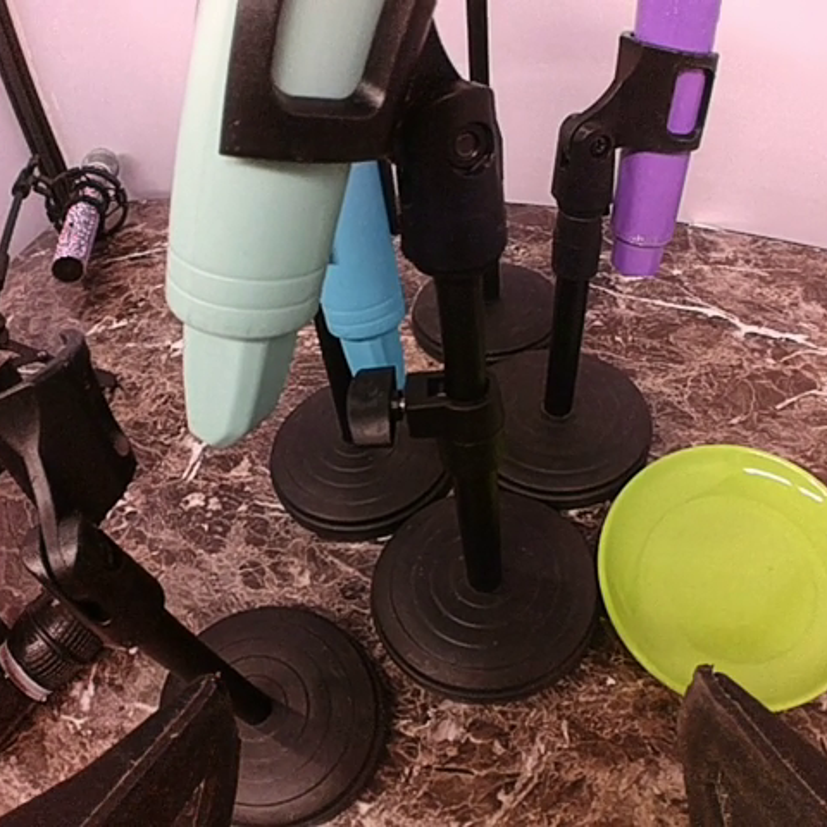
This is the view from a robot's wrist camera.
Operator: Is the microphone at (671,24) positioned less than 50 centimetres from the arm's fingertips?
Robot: yes
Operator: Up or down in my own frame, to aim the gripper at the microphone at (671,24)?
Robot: up
